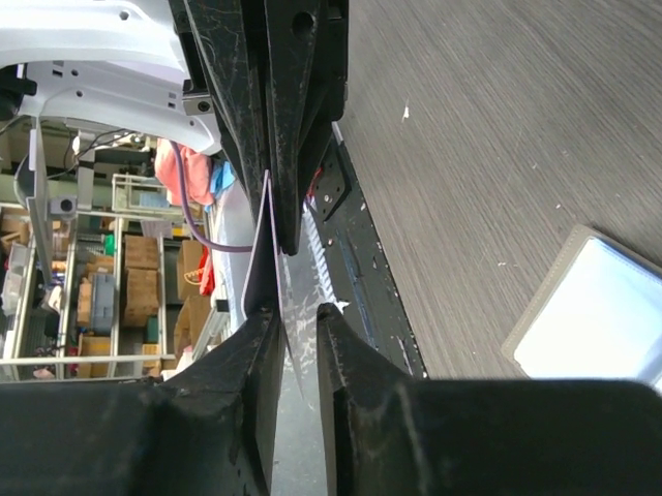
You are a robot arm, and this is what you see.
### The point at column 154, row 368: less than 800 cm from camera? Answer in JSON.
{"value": true}

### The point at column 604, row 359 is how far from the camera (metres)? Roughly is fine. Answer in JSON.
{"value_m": 0.25}

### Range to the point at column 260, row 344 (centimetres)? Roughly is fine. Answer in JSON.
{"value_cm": 10}

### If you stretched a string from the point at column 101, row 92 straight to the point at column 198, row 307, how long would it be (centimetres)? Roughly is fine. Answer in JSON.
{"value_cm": 263}

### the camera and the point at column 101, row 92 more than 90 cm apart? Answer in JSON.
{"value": false}

